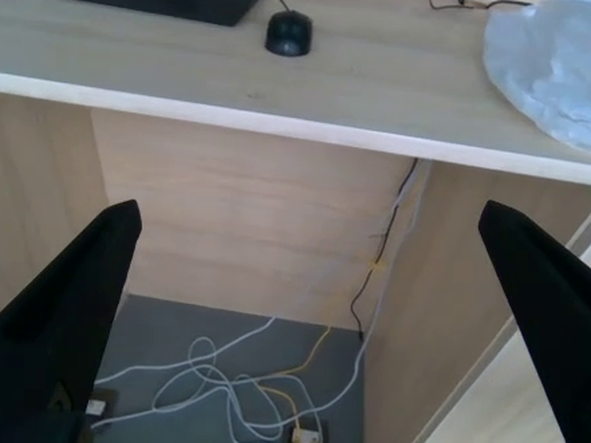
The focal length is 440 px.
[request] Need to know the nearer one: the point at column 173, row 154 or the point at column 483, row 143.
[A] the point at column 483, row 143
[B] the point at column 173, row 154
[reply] A
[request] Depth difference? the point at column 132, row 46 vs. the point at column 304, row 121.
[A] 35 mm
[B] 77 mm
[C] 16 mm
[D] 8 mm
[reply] B
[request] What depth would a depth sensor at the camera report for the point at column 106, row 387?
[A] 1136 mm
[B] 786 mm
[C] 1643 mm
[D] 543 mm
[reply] A
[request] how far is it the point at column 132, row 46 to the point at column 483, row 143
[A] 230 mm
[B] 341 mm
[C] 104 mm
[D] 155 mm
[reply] B
